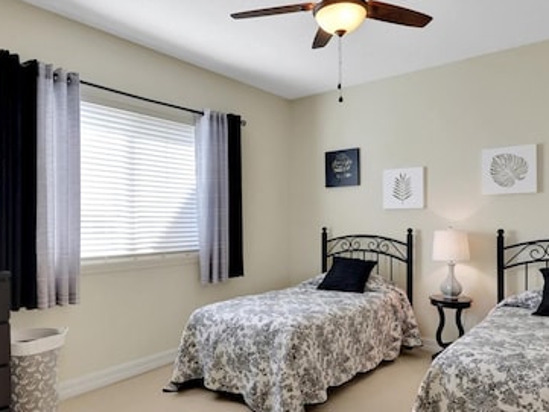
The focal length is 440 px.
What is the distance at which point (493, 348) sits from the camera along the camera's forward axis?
2253 millimetres

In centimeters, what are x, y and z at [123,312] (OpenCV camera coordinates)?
(-121, 86, 353)

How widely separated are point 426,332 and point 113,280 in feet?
9.46

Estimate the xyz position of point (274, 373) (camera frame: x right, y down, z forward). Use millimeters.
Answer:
(-2, 1068, 2772)

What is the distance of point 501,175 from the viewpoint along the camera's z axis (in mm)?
3816

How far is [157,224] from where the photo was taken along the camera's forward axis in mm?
3853

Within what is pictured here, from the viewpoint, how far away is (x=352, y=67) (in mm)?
4237

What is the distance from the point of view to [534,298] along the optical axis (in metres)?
3.23

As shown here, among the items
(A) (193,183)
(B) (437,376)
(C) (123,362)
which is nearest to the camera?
(B) (437,376)

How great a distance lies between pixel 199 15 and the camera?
3194mm

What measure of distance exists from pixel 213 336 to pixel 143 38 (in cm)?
240

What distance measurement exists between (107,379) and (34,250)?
1.19 m

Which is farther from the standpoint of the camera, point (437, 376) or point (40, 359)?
point (40, 359)

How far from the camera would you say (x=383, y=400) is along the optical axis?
3.03 meters

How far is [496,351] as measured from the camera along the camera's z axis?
7.23 feet

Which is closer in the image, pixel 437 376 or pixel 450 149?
pixel 437 376

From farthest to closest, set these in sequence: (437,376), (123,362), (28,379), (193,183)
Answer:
1. (193,183)
2. (123,362)
3. (28,379)
4. (437,376)

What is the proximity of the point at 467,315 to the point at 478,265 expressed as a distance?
46cm

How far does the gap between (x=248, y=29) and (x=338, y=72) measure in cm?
125

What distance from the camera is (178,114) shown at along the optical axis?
405 cm

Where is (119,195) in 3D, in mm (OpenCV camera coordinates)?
(-1254, -80, 3583)

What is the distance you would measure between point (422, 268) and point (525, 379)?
2302 mm

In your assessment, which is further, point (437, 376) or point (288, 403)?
point (288, 403)
